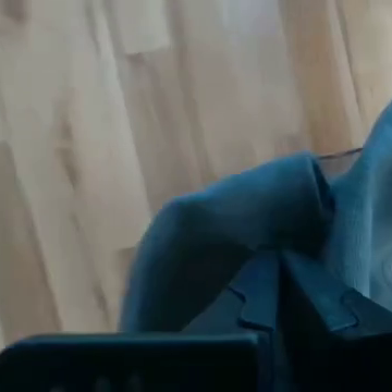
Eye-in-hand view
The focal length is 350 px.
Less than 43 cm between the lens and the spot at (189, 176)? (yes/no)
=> yes
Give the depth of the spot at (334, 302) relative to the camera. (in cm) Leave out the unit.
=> 6.4
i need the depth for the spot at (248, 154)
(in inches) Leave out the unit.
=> 10.7
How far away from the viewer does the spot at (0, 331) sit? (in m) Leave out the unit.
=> 0.293
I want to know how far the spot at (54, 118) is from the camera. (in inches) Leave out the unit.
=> 11.2
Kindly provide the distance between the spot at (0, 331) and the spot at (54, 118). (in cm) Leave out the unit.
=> 17.0
